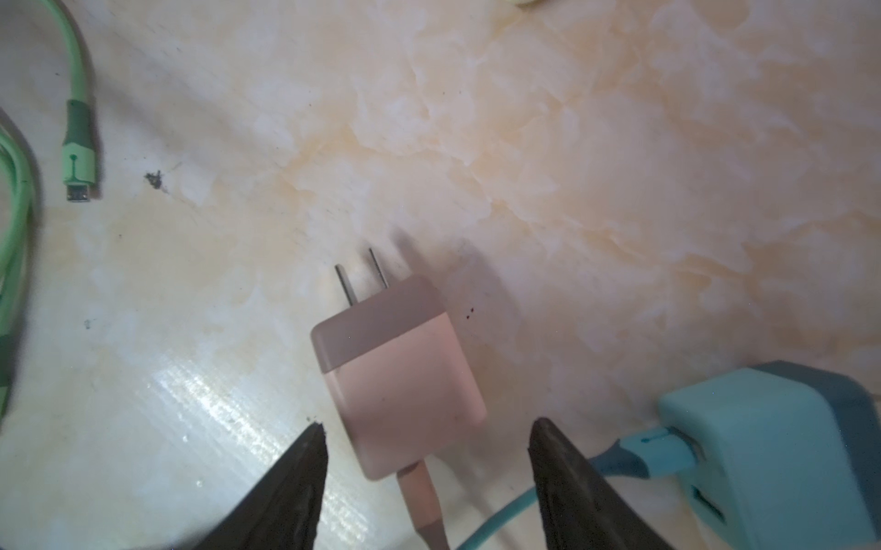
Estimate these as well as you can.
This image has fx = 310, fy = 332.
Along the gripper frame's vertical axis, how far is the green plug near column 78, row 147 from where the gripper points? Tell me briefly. It's 70 millimeters up.
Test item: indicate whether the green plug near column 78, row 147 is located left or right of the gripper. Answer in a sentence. Aligning the TCP with the green plug near column 78, row 147 requires a shift to the left.
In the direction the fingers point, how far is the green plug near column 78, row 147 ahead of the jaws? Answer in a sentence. Projected onto the approach axis, the distance from the fingertips to the green plug near column 78, row 147 comes to 68 millimeters.
